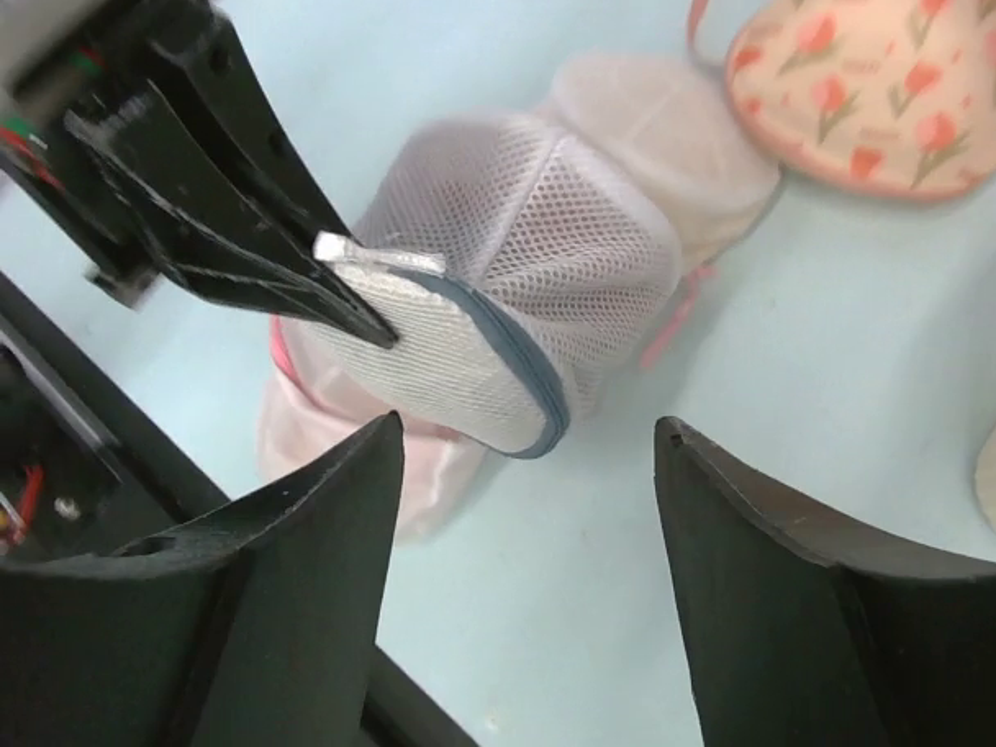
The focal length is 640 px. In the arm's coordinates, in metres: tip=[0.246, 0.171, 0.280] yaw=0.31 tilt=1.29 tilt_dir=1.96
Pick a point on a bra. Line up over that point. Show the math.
Bra: at (878, 76)
Going straight down, the gripper lands at: (642, 548)
Offset right in the picture: about 0.169 m
Offset up in the picture: about 0.270 m
Picture right, in the arm's axes = (cos(yaw), sin(yaw)) = (cos(0.31), sin(0.31)) = (0.952, 0.305)
Picture up, in the arm's axes = (-sin(yaw), cos(yaw)) = (-0.305, 0.952)
Move = offset right * picture right + offset up * picture up = 0.169 * (0.952, 0.305) + 0.270 * (-0.305, 0.952) = (0.079, 0.309) m
New position = tip + move = (0.246, 0.171) + (0.079, 0.309) = (0.325, 0.480) m
Distance to move = sqrt(0.079^2 + 0.309^2) = 0.319 m
Lined up already (within 0.02 m)? 0.319 >= 0.02, so no
